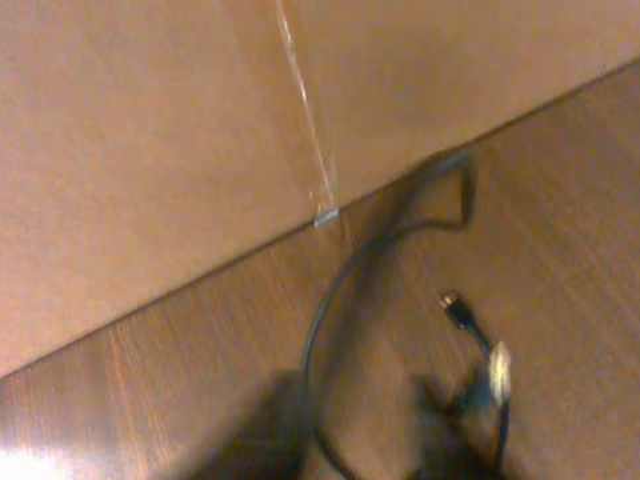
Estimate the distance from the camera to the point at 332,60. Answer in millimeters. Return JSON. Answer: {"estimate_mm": 252}
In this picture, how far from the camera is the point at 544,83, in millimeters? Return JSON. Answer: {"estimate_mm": 375}
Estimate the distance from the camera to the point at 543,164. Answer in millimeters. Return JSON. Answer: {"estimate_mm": 381}
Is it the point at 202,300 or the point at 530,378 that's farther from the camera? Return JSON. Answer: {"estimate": "point at 202,300"}
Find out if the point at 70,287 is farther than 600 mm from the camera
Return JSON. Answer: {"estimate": false}
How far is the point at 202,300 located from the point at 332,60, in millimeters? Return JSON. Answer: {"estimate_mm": 230}
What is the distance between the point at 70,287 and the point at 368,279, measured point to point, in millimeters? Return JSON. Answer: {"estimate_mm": 221}
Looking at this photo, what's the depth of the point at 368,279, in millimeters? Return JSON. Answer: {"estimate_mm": 364}
